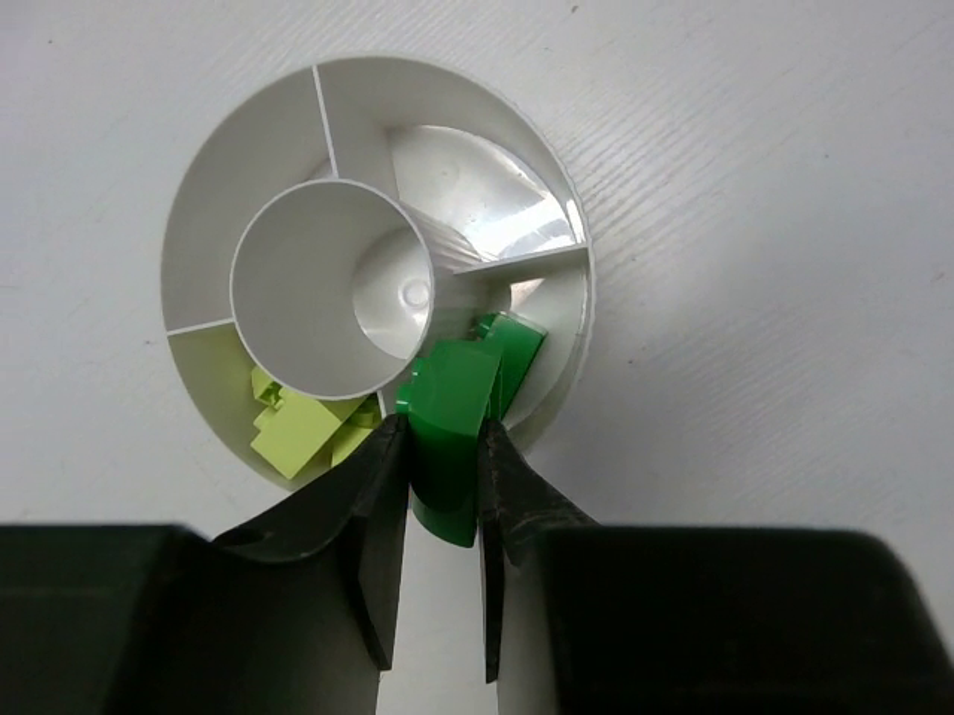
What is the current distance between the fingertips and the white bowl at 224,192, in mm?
~129 millimetres.
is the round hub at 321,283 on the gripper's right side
No.
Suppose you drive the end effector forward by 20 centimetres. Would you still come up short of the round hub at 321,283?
No.
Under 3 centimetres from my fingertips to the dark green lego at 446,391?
Yes.
